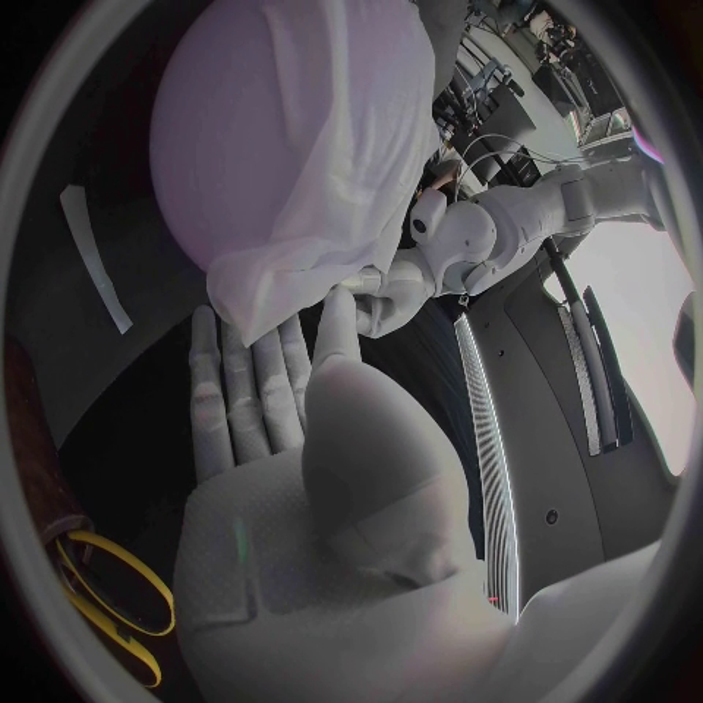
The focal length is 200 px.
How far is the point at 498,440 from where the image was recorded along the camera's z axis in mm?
1206

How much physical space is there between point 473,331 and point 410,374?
1.710 meters

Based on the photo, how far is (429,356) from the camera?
4.990 feet

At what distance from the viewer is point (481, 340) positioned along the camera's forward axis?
6.775ft

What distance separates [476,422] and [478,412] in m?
0.097

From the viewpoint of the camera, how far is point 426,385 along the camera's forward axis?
127.3 centimetres

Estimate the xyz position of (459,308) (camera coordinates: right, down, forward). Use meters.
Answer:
(1.690, -0.504, 2.638)

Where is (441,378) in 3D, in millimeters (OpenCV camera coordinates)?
(771, 182, 1474)

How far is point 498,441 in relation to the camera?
1.198m

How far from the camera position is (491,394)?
1.528 meters

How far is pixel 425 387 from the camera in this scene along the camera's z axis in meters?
1.248

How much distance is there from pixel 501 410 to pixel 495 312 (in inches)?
47.55

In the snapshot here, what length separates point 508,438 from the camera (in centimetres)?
113.5

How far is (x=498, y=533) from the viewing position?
776 millimetres

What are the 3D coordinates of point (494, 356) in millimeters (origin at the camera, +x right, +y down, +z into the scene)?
(1564, 52, 1736)
